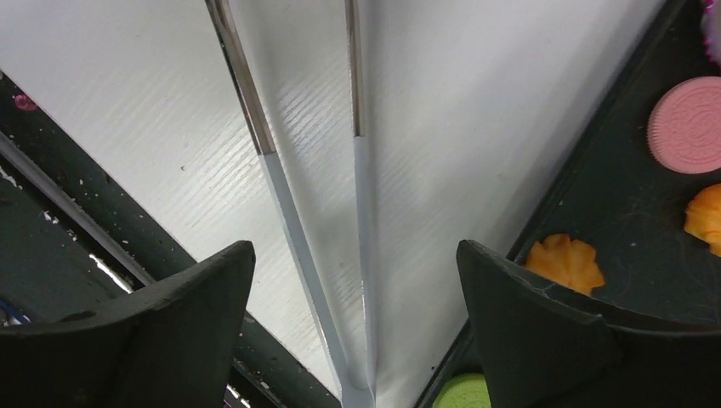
Do I correct left or right to get aligned with the black tray near <616, 199>? Answer in a sentence.
Relative to the end effector, the black tray near <616, 199> falls on the right.
Along the gripper's forward direction, how far do the fingertips have left to the black tray near <616, 199>? I need it in centimeters. Answer in a sentence.
The gripper's remaining advance to be level with the black tray near <616, 199> is 3.7 cm.
